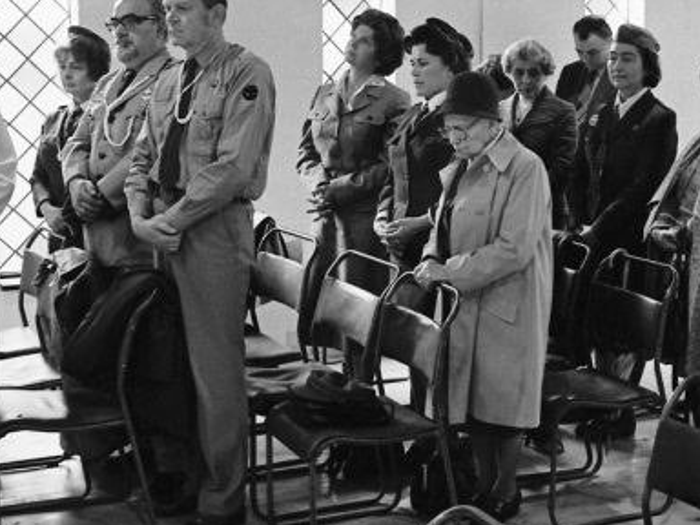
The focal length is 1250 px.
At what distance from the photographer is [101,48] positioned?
5.19 meters

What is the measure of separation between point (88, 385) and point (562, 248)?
1.93 metres

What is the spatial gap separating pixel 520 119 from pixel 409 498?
1.77 metres

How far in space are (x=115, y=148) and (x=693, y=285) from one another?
211 cm

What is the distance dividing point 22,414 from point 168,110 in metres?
1.05

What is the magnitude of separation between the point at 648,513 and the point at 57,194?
315 cm

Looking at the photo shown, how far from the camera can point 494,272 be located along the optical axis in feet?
12.4

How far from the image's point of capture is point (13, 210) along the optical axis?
635cm

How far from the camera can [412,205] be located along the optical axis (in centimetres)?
476

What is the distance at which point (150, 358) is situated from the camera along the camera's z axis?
3.97m

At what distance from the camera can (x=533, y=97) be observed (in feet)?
17.3

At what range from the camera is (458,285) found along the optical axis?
3824mm

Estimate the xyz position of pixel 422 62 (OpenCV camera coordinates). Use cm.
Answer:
(28, -77, 482)

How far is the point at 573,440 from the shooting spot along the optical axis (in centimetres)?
498

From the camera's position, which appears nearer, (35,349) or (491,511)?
(491,511)

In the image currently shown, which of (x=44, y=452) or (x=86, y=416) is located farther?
(x=44, y=452)

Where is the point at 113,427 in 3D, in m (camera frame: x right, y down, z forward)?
(-0.80, 0.56, 4.24)

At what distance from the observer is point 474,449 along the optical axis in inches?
161

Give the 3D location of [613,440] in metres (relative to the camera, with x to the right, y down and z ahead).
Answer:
(1.06, 0.71, 5.00)

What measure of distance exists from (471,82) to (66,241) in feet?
5.74

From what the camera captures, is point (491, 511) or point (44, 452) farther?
point (44, 452)
